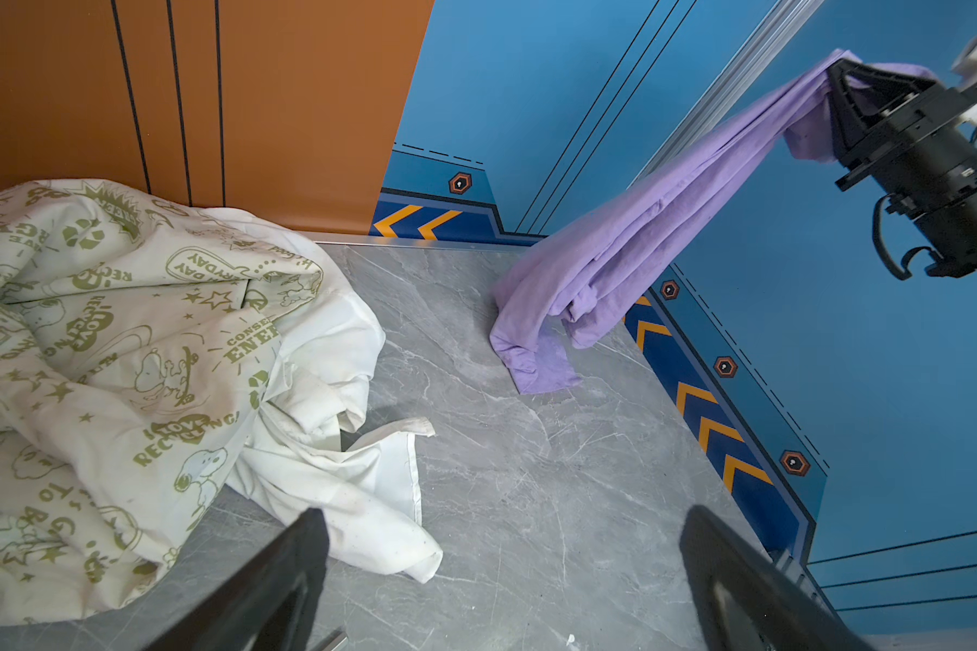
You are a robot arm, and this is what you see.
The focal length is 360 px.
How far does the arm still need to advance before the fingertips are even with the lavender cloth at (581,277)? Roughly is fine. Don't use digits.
Four hundred eighteen millimetres
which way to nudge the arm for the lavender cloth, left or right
Right
